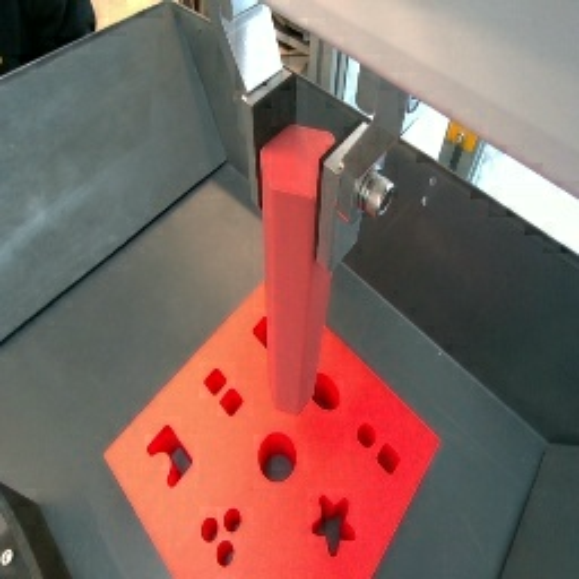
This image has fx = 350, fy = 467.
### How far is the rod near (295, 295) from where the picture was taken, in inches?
6.1

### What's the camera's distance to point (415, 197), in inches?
14.4

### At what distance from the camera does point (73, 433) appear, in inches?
15.3

